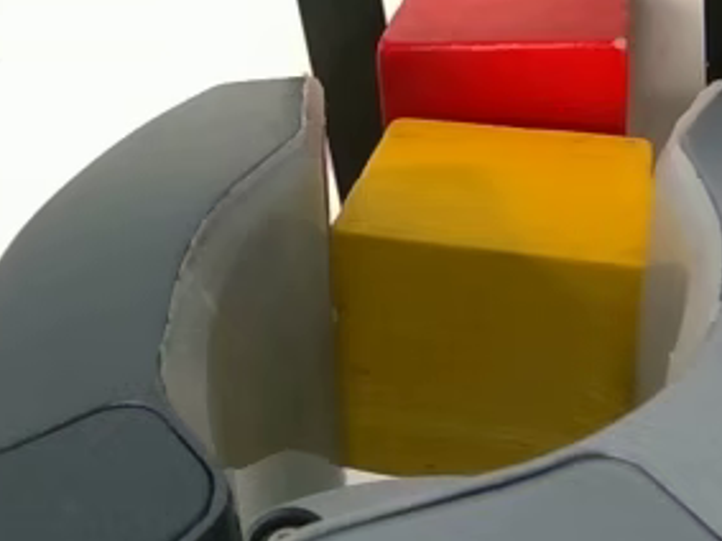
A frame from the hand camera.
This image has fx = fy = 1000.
Tell me if pixel (440, 103) is beyond 0.3 m from the camera. (Y/N) -> N
Let me know the depth of pixel (11, 108). -> About 0.234 m.
More than 0.11 m between the camera and pixel (361, 111)? (Y/N) -> Y
